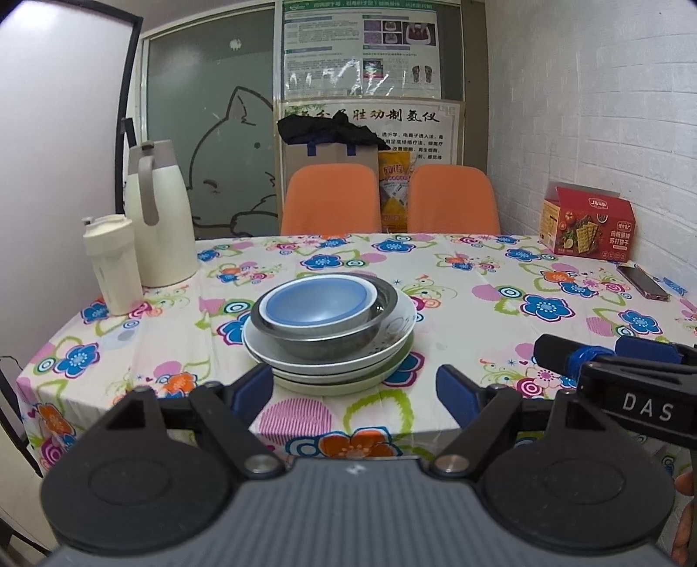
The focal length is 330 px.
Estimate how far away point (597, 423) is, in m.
0.066
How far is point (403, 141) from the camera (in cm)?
145.7
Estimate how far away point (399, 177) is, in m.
1.440
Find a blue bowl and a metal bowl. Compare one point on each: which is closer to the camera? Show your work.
Blue bowl: at (318, 305), depth ≈ 34.8 cm
Metal bowl: at (330, 347), depth ≈ 25.7 cm
Depths: 25.7 < 34.8
Closer to the camera: metal bowl
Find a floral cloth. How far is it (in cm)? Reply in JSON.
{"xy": [485, 296], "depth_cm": 45.2}
